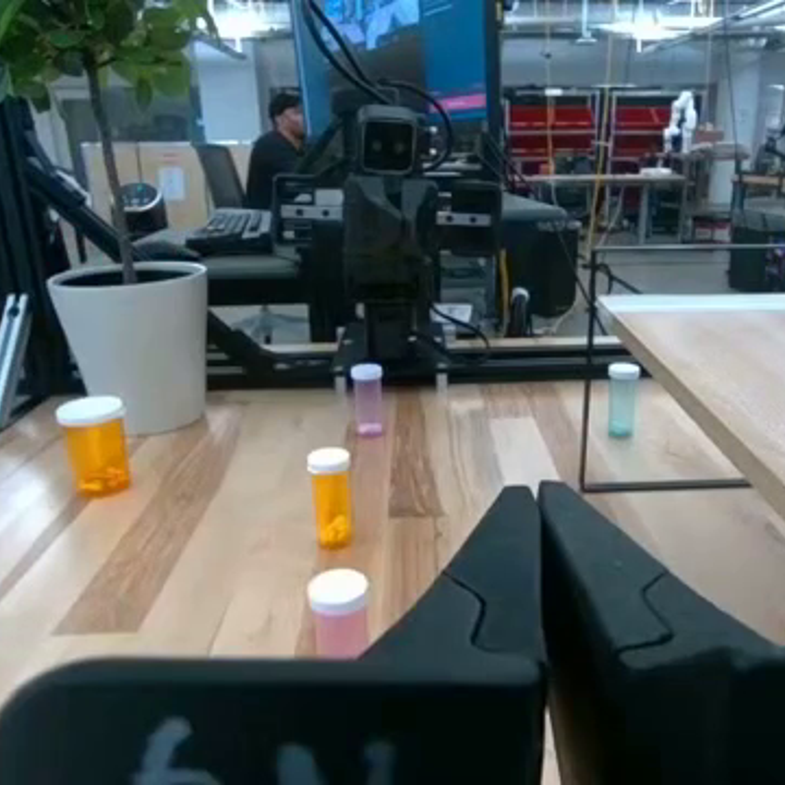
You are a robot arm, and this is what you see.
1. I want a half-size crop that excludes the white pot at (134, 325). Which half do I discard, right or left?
left
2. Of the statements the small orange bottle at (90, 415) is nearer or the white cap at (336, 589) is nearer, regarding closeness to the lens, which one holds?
the white cap is nearer
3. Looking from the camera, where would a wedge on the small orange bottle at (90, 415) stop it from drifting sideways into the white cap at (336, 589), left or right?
right
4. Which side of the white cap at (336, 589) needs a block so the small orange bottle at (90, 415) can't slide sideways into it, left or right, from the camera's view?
left
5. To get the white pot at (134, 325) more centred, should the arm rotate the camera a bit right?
no
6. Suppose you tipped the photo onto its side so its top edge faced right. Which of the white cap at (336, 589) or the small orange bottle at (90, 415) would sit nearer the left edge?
the white cap
